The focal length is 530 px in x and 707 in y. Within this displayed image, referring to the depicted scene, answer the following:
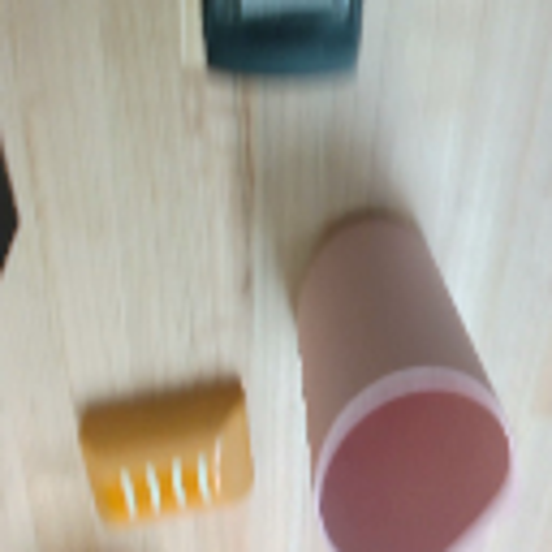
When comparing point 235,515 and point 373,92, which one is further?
point 235,515

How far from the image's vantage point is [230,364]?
11.80 inches

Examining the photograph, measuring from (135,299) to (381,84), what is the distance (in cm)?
14.8

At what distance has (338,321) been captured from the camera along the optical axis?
228 mm

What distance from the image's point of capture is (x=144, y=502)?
0.304 m

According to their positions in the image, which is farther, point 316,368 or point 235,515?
point 235,515

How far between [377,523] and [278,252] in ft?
0.351

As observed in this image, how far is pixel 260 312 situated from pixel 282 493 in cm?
10.5

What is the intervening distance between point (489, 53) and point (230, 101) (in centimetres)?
11.6

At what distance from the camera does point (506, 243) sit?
27.5 cm

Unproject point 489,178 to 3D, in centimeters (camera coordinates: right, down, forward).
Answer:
(10.3, -3.5, 26.1)

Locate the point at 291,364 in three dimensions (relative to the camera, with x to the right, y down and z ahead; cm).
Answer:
(0.8, 3.8, 30.2)

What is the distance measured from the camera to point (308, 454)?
328mm

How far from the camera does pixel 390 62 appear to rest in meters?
0.239

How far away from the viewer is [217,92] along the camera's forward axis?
0.242 m

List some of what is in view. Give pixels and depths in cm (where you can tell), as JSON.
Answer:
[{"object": "bread", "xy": [166, 450], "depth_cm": 29.4}, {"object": "cup", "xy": [407, 394]}]

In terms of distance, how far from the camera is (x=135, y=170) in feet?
0.834
